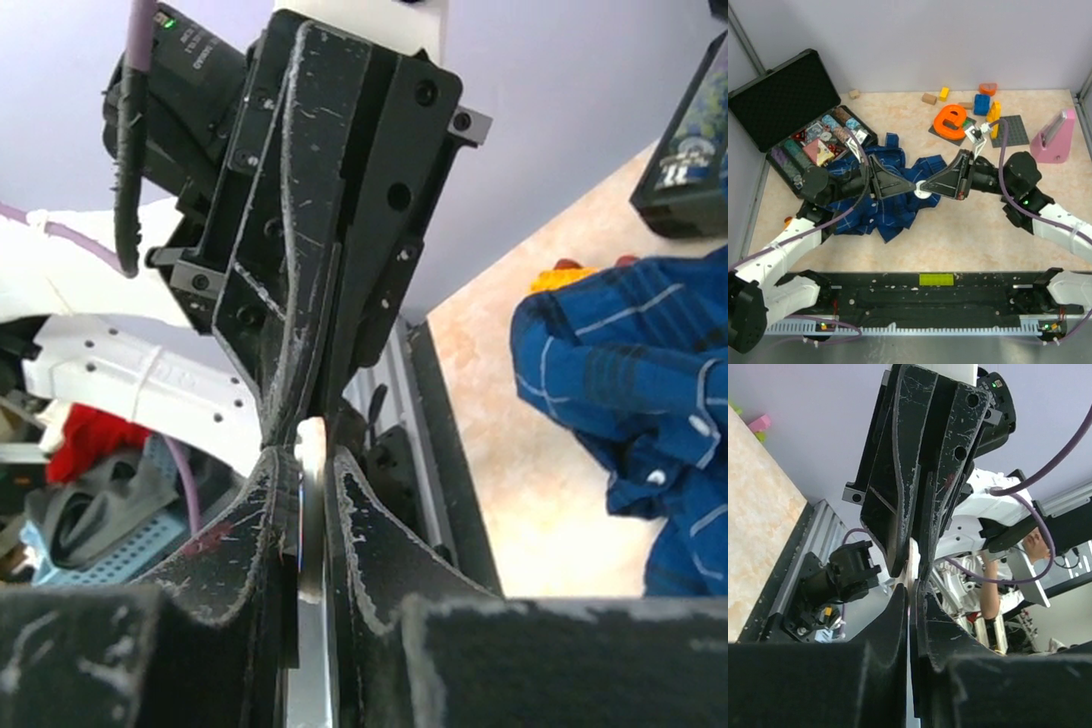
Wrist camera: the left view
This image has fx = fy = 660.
Question: How far from the camera would you say the spot at (202,104) is? [centimeters] Leave out the unit.
Answer: 27.0

Question: Taking depth into account, what's the distance between the spot at (202,104) and the spot at (105,160)? [centimeters] Leave out the unit.
Answer: 46.6

Question: Need the farther of the spot at (105,160) and the spot at (711,537) from the camera.
Answer: spot at (105,160)

Question: the depth at the spot at (384,585)? [centimeters] Leave out the unit.
Answer: 7.4

Question: Report the depth value at the spot at (219,591). [centimeters] Leave out the unit.
Answer: 7.1

